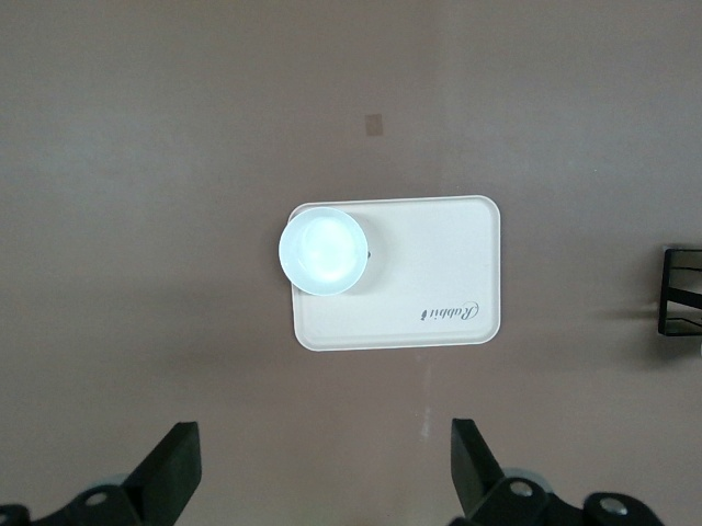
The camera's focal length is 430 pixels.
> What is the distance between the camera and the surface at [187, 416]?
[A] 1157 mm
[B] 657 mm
[B]
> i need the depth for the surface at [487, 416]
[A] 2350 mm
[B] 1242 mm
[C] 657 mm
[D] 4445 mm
[C]
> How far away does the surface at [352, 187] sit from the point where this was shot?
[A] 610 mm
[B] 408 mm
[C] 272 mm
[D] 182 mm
[A]
